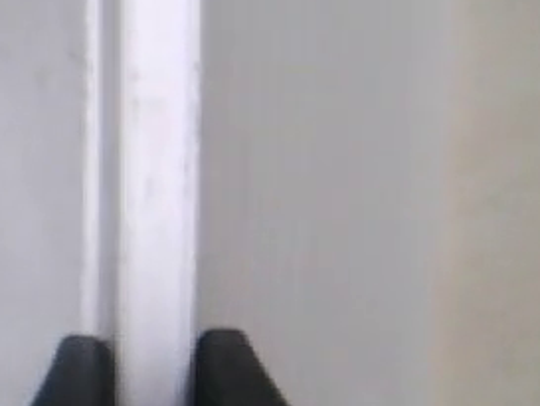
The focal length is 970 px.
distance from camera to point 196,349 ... 11.1 cm
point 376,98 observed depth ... 16.1 cm
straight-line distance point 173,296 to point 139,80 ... 2.5 cm
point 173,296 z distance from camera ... 11.0 cm
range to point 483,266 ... 15.4 cm
